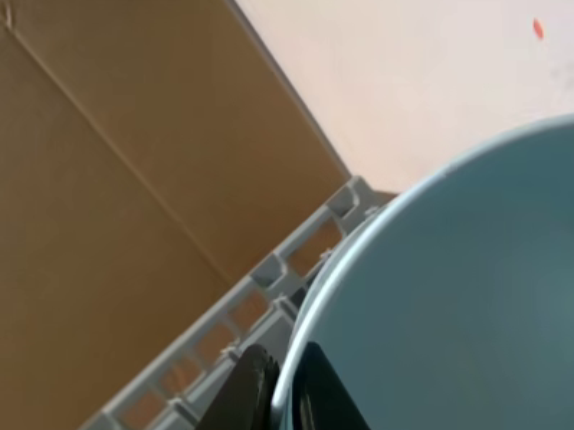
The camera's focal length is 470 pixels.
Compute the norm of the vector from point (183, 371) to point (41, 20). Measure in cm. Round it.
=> 37 cm.
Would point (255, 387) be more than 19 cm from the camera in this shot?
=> No.
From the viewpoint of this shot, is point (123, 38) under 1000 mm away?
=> Yes.
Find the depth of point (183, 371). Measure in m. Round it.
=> 0.38 m.
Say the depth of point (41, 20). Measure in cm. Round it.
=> 46 cm.
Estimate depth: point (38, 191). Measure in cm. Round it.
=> 49 cm.
